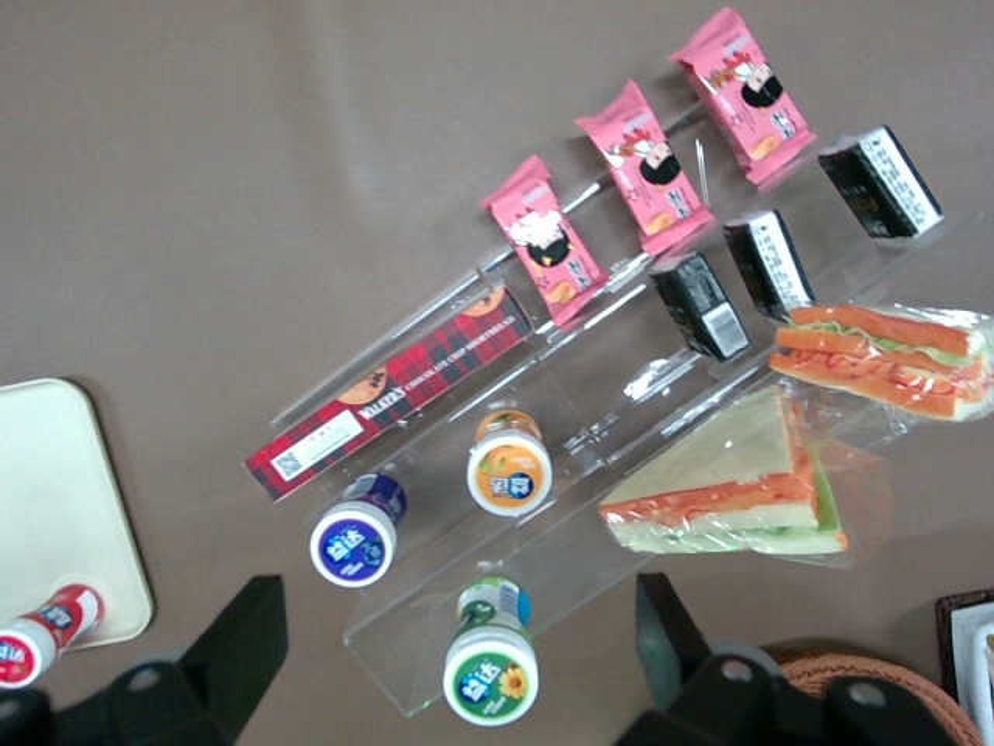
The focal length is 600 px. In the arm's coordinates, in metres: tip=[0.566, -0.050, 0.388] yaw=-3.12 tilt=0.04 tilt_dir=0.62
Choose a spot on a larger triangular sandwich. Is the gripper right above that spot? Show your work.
Larger triangular sandwich: pixel (730, 491)
Where the gripper would land: (509, 368)
Error right in the image ≈ 0.128 m
Error up in the image ≈ -0.042 m
Image right, in the arm's axes = (cos(yaw), sin(yaw)) = (cos(-3.12), sin(-3.12)) = (-1.000, -0.022)
Image up, in the arm's axes = (-sin(yaw), cos(yaw)) = (0.022, -1.000)
Move = error right * image right + error up * image up = 0.128 * (-1.000, -0.022) + (-0.042) * (0.022, -1.000) = (-0.129, 0.039) m
New position = tip + move = (0.566, -0.050) + (-0.129, 0.039) = (0.437, -0.011) m
Distance to move = sqrt((-0.129)^2 + 0.039^2) = 0.135 m
Lined up (within 0.02 m)? 0.135 >= 0.02, so no
